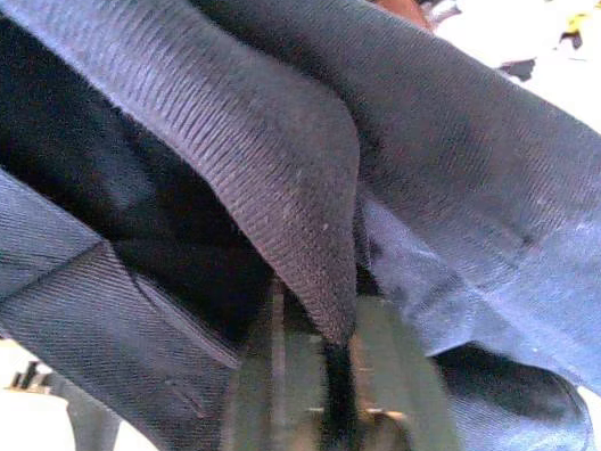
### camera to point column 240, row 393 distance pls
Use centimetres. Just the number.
6.3

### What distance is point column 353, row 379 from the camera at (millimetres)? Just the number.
65

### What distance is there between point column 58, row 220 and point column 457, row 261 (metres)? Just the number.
0.086

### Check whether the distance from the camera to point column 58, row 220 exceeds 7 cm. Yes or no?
Yes.

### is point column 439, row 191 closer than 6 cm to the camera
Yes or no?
No.

